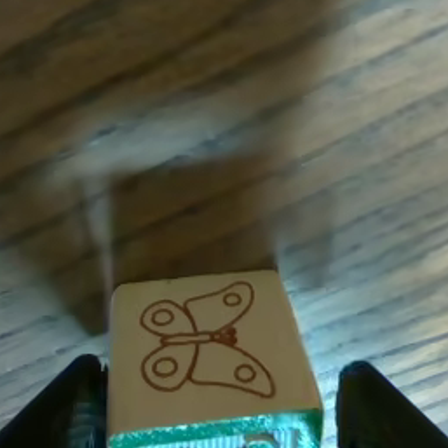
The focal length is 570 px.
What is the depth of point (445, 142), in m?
0.10
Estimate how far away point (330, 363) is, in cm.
11.8
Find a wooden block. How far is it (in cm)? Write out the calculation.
Position in the image: (213, 398)
Edges: (108, 384), (314, 384)
Apparent size = 314 - 108 = 206 px
True size ~ 3.0 cm
Distance from the camera = focal length * true size / apparent size = 570 * 3.0 / 206 = 8.3 cm
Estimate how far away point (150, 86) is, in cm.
8.3
